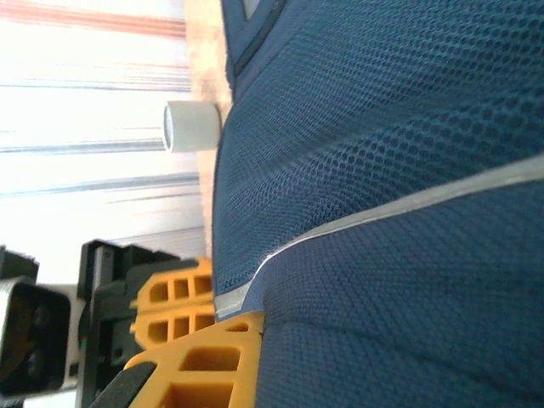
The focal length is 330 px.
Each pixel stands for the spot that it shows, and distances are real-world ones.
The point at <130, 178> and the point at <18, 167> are 0.176m apart.
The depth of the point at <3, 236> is 0.555m.
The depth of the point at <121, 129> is 0.620m.
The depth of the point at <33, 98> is 0.548m.
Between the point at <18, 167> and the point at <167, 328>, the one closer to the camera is the point at <167, 328>.
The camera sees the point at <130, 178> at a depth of 0.636m.
